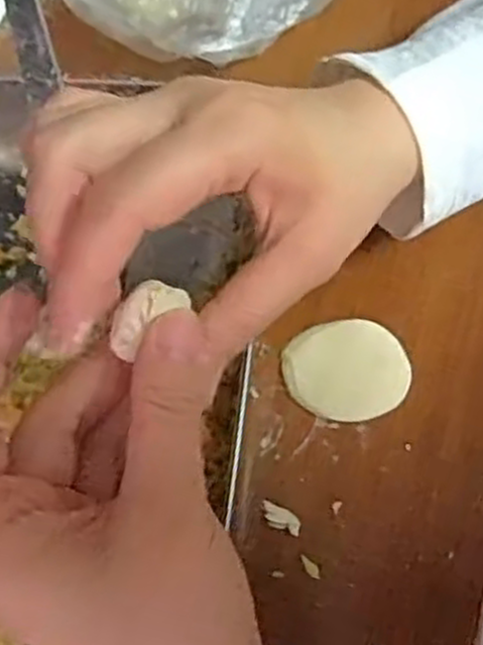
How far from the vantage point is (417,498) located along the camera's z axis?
0.32 meters

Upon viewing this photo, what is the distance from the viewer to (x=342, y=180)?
0.870ft

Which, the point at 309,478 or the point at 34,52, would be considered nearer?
the point at 309,478

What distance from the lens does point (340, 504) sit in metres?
0.32

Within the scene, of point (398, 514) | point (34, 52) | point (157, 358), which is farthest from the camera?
point (34, 52)

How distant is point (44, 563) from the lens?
214 millimetres

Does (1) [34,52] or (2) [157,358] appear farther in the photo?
(1) [34,52]

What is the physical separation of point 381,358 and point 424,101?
0.346 ft

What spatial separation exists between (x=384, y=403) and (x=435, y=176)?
3.71 inches

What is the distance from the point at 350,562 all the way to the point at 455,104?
0.18 meters

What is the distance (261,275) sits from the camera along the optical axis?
0.859ft

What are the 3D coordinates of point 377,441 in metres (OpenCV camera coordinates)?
(0.057, 0.050, 0.326)

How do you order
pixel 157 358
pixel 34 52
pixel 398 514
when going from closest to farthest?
pixel 157 358 → pixel 398 514 → pixel 34 52

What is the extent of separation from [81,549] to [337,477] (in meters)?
0.13

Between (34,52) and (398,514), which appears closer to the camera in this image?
(398,514)

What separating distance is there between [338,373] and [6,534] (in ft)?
0.53

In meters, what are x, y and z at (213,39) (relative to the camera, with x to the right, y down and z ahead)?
(-0.011, -0.127, 0.378)

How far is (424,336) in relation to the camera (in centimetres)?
33.9

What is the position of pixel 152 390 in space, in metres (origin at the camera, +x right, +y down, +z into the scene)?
(-0.024, 0.019, 0.230)

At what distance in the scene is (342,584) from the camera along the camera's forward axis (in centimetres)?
30.9

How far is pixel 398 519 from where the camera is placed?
1.031ft

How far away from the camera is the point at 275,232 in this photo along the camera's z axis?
26.2 centimetres

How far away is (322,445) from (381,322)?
0.194 ft
